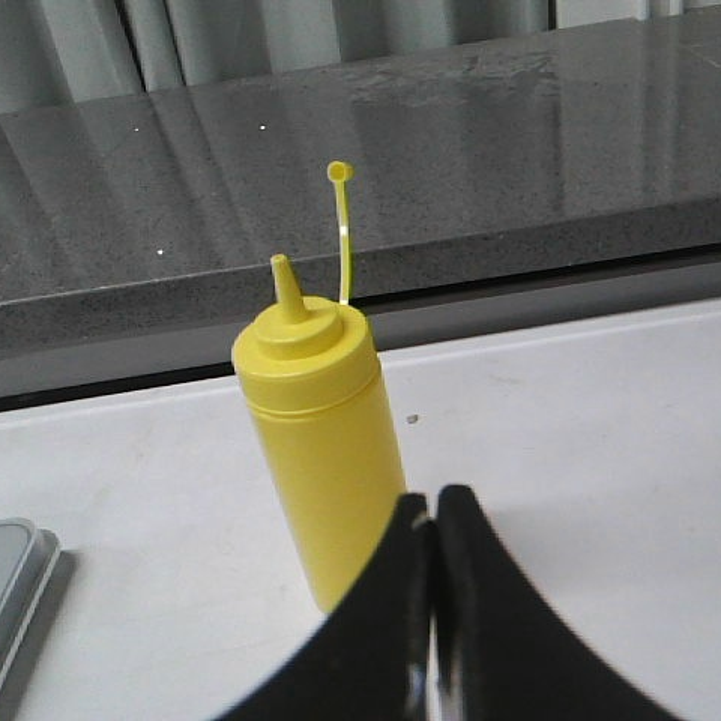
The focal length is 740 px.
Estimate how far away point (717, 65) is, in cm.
81.8
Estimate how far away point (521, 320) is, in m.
0.605
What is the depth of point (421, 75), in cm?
95.8
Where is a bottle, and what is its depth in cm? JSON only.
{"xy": [307, 364], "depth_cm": 30.5}
